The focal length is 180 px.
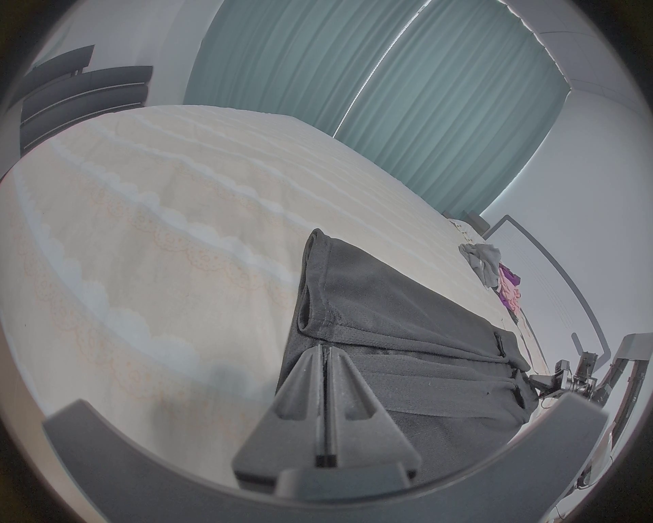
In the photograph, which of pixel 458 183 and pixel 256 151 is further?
pixel 458 183

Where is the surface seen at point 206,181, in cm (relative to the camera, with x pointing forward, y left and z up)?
(14.0, 11.5, 7.7)

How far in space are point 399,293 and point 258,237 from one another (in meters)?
0.138

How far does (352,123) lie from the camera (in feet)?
3.968

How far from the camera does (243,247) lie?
119 mm

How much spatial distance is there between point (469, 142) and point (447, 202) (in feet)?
2.032

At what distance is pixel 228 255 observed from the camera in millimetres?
108

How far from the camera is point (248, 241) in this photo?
125mm

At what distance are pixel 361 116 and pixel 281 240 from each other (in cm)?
157.7

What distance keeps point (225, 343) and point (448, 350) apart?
0.629 ft

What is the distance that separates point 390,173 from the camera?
143.4cm

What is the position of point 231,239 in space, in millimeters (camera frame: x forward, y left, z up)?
(117, 68, 16)

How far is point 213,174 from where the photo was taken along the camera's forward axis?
0.152 meters

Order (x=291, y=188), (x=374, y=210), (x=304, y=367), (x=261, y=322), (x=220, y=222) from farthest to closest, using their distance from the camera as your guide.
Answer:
(x=374, y=210), (x=291, y=188), (x=220, y=222), (x=261, y=322), (x=304, y=367)

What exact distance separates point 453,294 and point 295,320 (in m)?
0.299

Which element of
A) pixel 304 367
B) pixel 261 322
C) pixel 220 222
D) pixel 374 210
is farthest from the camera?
pixel 374 210

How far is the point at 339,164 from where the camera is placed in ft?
1.526

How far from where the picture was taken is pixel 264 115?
596mm

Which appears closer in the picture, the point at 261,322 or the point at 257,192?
the point at 261,322

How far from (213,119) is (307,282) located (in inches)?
17.07

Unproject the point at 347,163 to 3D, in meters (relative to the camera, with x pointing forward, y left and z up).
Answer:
(0.526, -0.068, 0.320)

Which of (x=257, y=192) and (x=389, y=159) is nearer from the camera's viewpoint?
(x=257, y=192)

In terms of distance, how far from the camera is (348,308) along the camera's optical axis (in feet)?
0.383
